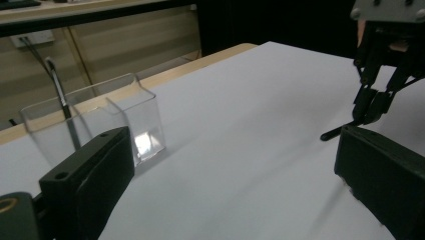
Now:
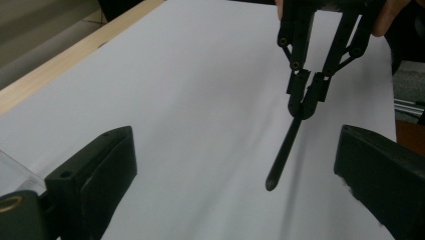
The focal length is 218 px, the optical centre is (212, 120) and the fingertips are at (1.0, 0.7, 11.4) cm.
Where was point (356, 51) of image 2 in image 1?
[417, 73]
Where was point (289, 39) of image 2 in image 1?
[362, 61]
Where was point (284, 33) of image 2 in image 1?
[359, 56]
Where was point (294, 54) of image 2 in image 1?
[365, 71]
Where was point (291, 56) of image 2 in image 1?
[362, 73]
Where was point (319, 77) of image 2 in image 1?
[383, 93]
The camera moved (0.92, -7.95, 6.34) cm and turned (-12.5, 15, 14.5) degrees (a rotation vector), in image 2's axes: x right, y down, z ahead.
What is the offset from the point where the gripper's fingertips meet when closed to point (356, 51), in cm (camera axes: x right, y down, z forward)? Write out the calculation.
Match in image 1: (417, 73)
Lens distortion: small
With the camera's turn undone = (417, 73) rotated by (12.5, -15, -14.5) degrees = (321, -6)
Shift in y = -6 - 51 = -57 px
Pixels from centre = -6 - 120 = -126 px
Depth = (focal length * move down - pixels from centre * move ahead) / shift = (218 * (-7.95) - (-126) * 6.34) / (-57) = (-1733.1 - (-798.84)) / (-57) = -934.26 / (-57) = 16.4 cm
Right of the camera = (x - centre x) * depth / focal length = (356 - 212) * 16.4 / 218 = 10.8 cm
Down from the camera = (y - centre y) * depth / focal length = (51 - 120) * 16.4 / 218 = -5.2 cm
Offset = (right, down, depth) - fingertips = (10.8, -5.2, 16.4) - (1.0, 0.7, 11.4) = (9.8, -5.9, 5.0) cm
Between the fingers? no
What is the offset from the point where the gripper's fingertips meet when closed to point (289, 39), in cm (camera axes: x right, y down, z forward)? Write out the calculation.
Match in image 1: (362, 61)
Lens distortion: small
With the camera's turn undone = (362, 61) rotated by (12.5, -15, -14.5) degrees = (276, -12)
Shift in y = -12 - 39 = -51 px
Pixels from centre = -12 - 120 = -132 px
Depth = (focal length * move down - pixels from centre * move ahead) / shift = (218 * (-7.95) - (-132) * 6.34) / (-51) = (-1733.1 - (-836.88)) / (-51) = -896.22 / (-51) = 17.6 cm
Right of the camera = (x - centre x) * depth / focal length = (289 - 212) * 17.6 / 218 = 6.2 cm
Down from the camera = (y - centre y) * depth / focal length = (39 - 120) * 17.6 / 218 = -6.5 cm
Offset = (right, down, depth) - fingertips = (6.2, -6.5, 17.6) - (1.0, 0.7, 11.4) = (5.2, -7.2, 6.2) cm
Between the fingers? no
